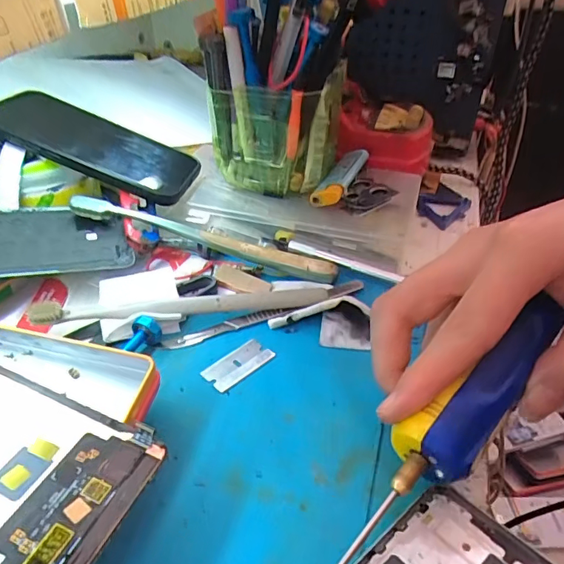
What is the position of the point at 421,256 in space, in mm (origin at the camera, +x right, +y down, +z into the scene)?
(103, -19, 350)

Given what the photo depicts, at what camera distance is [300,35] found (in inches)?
11.51

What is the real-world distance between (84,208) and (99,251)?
0.035m

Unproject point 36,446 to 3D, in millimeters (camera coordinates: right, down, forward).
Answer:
(-94, 63, 182)

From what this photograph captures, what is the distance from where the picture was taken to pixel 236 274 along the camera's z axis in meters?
0.317

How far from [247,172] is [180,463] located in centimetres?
21.6

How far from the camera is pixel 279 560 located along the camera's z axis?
0.182m

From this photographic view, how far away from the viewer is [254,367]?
0.258m

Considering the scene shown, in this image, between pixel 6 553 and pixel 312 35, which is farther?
pixel 312 35

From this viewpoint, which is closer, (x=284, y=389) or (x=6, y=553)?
(x=6, y=553)

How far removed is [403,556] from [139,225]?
245mm

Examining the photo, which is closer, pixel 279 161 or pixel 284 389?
pixel 284 389

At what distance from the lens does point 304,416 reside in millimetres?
234

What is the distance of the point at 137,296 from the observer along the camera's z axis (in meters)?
0.282

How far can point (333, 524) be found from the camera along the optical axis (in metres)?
0.194

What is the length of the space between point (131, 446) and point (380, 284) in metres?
0.190

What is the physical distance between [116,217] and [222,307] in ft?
0.336

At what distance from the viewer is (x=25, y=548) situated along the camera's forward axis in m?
0.153

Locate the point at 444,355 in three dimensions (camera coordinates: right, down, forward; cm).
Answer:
(6.5, 2.9, 19.0)

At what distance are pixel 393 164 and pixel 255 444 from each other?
26.5cm

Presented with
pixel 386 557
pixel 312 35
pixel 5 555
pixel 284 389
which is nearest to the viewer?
pixel 5 555

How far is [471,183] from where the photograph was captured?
44.7cm

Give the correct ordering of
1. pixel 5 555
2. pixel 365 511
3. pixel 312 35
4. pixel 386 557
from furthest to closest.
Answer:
pixel 312 35
pixel 365 511
pixel 386 557
pixel 5 555
